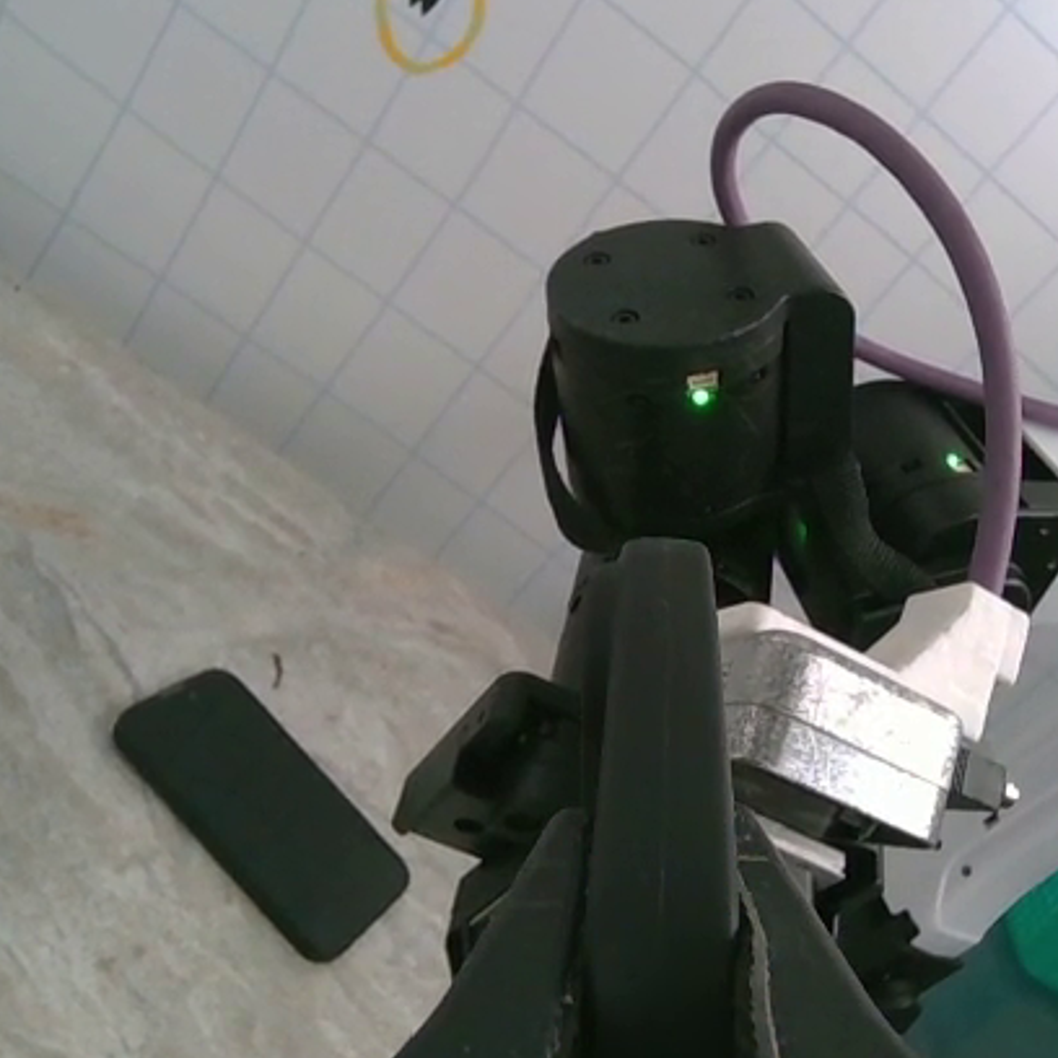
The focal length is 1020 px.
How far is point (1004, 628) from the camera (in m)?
0.191
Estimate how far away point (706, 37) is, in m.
0.641
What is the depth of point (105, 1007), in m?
0.377
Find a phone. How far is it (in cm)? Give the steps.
Location: (216, 755)
Edges: (158, 692), (366, 924)
Apparent span = √((366 - 158)² + (924 - 692)²) = 312 px
Physical span ≈ 14.7 cm
Depth = focal length · physical span / apparent span = 1020 · 14.7 / 312 = 48.1 cm
